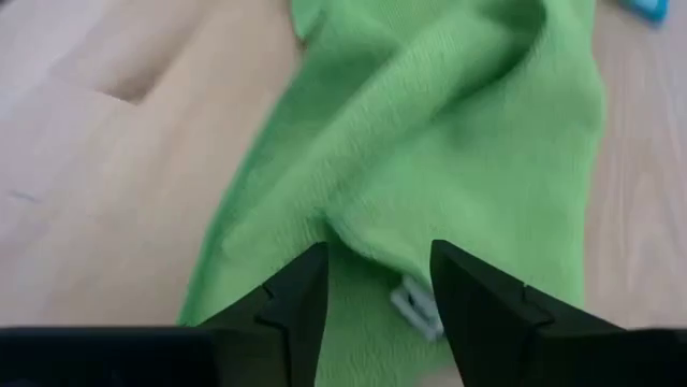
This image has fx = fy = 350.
**fingertips to the green towel seen at <425, 144>, forward component along the gripper's axis only in meters? Answer in a sentence.**
It's 0.05 m.

**is the gripper right of the green towel seen at <425, 144>
Return a boolean.**
false

